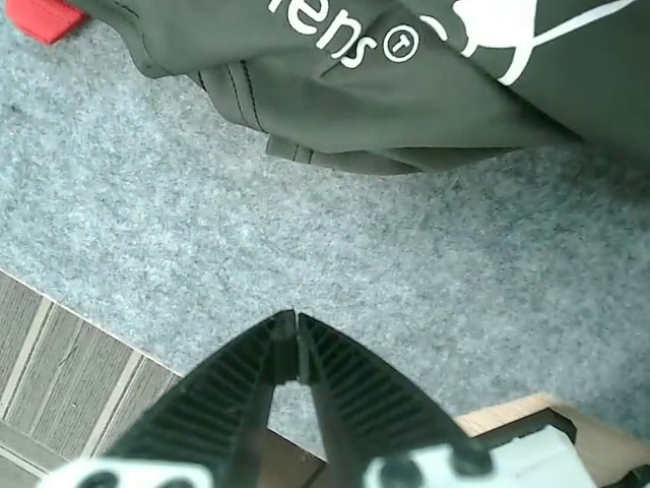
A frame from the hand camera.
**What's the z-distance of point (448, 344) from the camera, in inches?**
about 8.2 in

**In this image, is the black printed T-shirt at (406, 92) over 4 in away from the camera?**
yep

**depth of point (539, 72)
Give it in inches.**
about 5.8 in

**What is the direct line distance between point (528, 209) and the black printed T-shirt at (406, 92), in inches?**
about 2.9 in

